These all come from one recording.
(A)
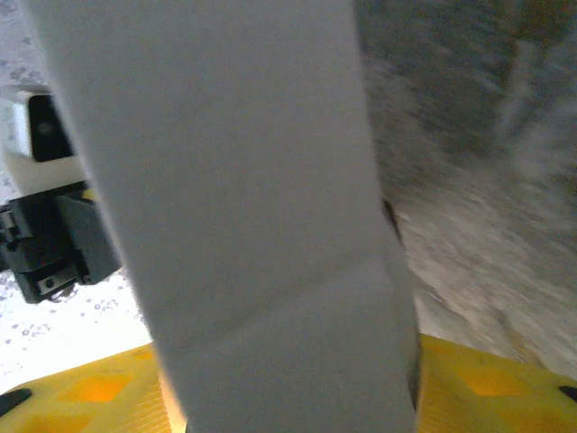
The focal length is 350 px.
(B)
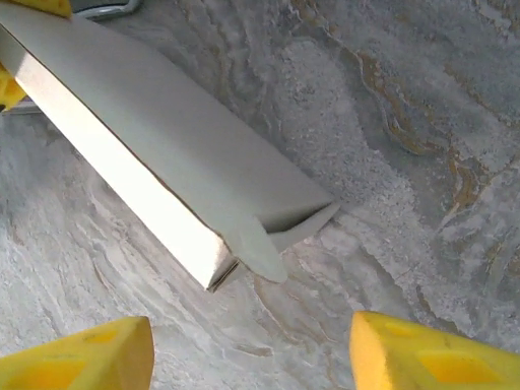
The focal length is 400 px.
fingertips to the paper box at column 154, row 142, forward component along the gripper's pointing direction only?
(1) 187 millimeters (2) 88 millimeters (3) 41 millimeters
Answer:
(2) 88 millimeters
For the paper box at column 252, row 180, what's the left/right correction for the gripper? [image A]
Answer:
Left: 7 millimeters.
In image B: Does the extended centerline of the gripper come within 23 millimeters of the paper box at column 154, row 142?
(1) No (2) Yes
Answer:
(1) No
